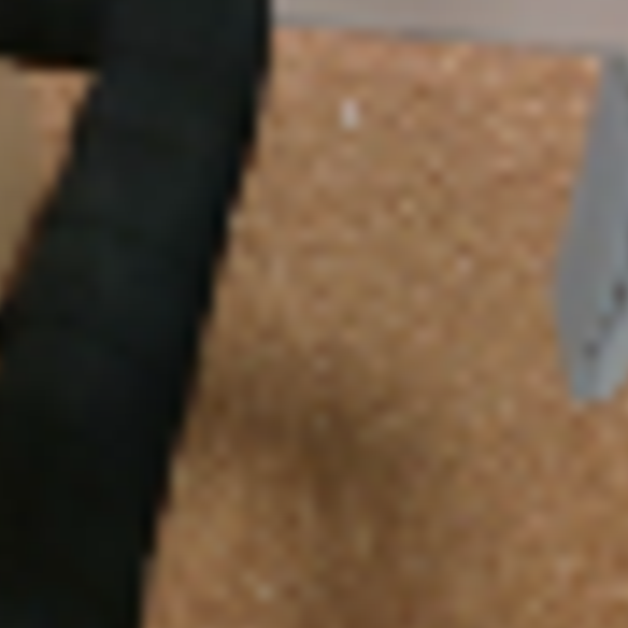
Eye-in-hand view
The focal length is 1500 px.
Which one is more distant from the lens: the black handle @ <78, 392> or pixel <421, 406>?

pixel <421, 406>

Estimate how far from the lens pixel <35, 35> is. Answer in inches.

10.2

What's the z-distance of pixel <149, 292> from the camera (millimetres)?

211

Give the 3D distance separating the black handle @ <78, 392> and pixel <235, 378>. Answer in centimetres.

20.0

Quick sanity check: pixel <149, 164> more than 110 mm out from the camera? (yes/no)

yes

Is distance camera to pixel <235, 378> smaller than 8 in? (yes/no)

no

